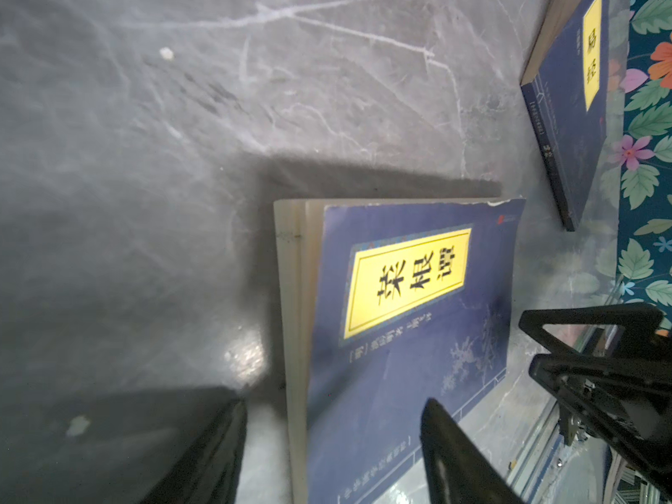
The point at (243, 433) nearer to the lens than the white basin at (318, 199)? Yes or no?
Not in frame.
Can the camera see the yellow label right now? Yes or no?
Yes.
